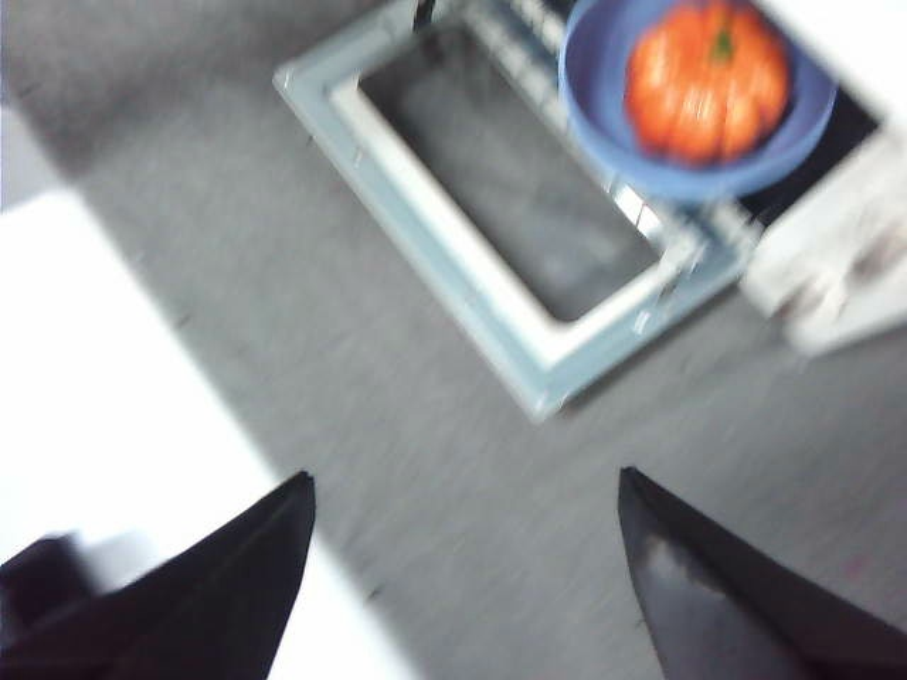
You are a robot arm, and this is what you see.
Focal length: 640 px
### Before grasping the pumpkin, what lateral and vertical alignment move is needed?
Move 11.9 cm right and 6.9 cm up to align with the pumpkin.

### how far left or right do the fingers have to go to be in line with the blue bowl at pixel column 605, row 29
7.6 cm right, roughly.

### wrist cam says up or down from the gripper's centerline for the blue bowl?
I'd say up.

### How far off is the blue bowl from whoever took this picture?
It's roughly 34.9 cm from the lens.

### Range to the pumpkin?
Looks like 31.7 cm.

